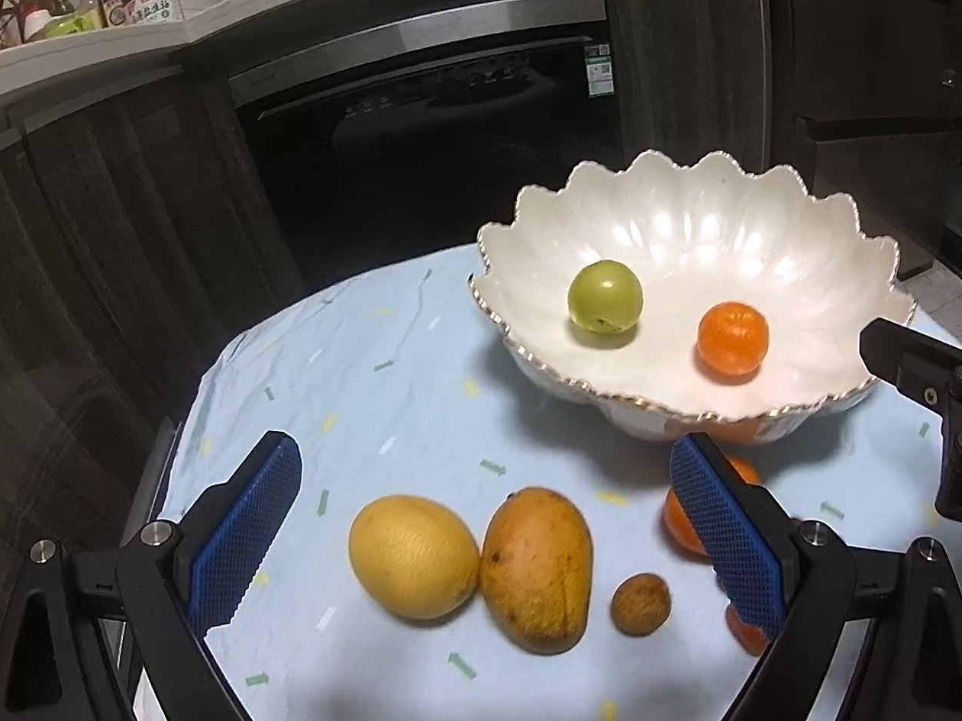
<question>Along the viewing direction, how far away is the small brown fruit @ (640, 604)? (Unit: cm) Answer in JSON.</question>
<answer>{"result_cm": 15.0}</answer>
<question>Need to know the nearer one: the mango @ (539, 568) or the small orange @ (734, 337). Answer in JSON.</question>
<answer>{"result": "mango"}</answer>
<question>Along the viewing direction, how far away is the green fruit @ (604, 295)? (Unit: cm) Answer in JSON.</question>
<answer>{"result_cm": 27.6}</answer>
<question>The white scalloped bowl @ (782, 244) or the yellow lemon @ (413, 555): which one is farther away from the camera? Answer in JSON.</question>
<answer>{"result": "white scalloped bowl"}</answer>
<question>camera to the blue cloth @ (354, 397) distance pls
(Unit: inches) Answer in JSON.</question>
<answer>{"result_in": 11.9}</answer>
